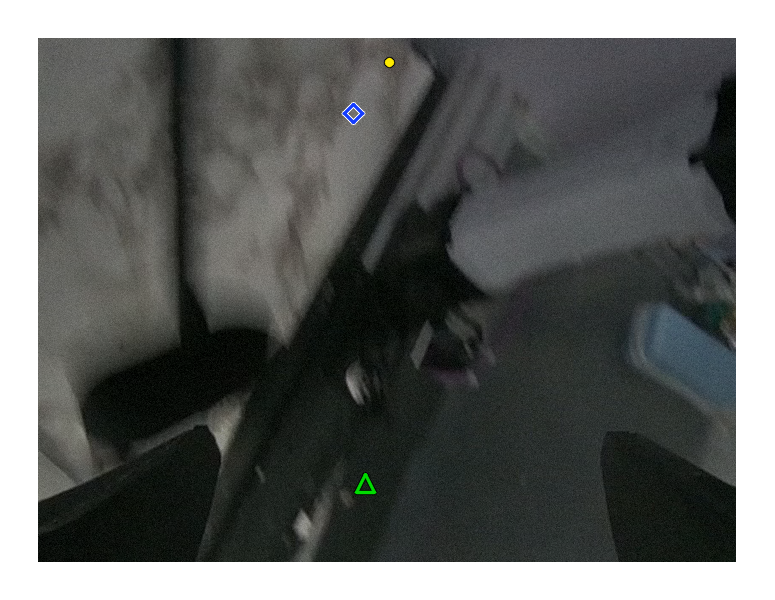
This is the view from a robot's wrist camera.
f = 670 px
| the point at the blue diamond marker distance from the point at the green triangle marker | 351 mm |
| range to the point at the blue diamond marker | 664 mm |
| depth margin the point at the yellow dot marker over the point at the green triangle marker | 143 mm |
